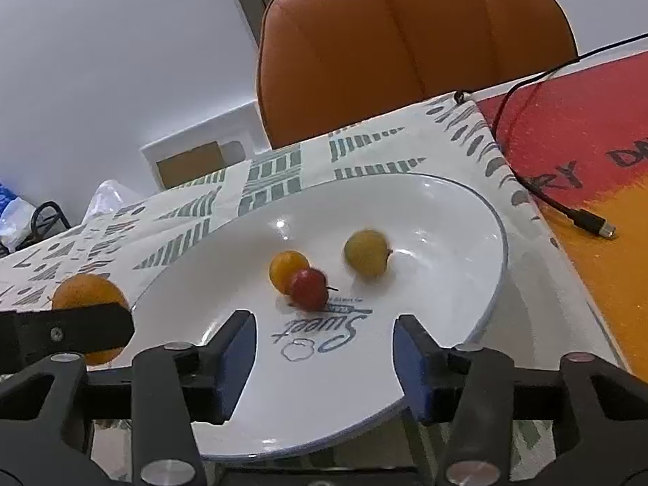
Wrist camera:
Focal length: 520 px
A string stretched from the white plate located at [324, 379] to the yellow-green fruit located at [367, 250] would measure 7.7 cm.
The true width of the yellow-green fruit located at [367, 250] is 2.7 cm.
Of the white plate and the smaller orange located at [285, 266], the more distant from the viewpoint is the smaller orange.
